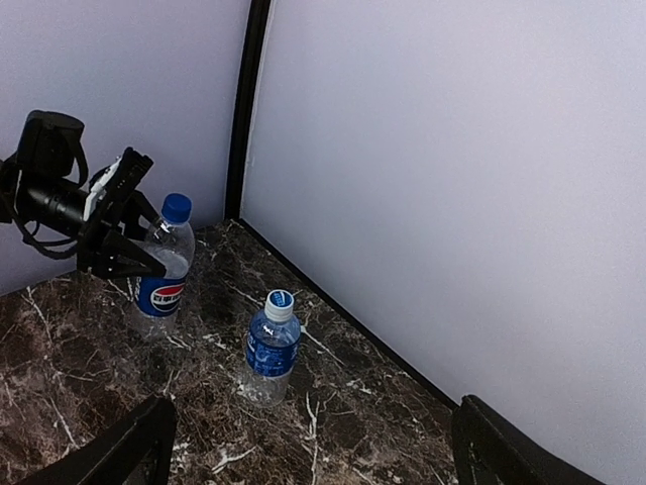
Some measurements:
**Sweeping your gaze from the left side of the picture, which of the blue label at [157, 295] or the bottle at [275, 327] would you notice earlier?**
the blue label

**After the bottle at [275, 327] and the blue label at [157, 295] trade places, the blue label at [157, 295] ends up on which side of where it started in the image, right or left?**
right

